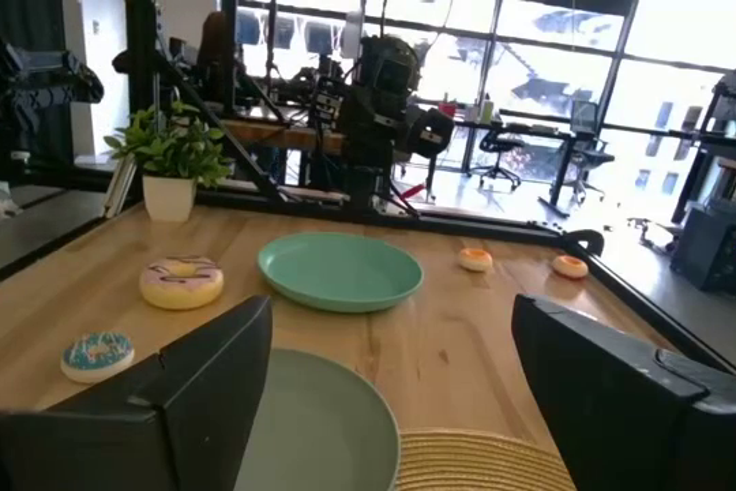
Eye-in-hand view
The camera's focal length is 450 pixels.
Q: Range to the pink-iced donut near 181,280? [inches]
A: 17.2
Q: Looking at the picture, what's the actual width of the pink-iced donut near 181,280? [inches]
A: 3.1
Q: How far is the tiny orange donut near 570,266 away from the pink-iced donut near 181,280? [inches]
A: 20.7
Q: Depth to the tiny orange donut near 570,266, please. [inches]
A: 25.5
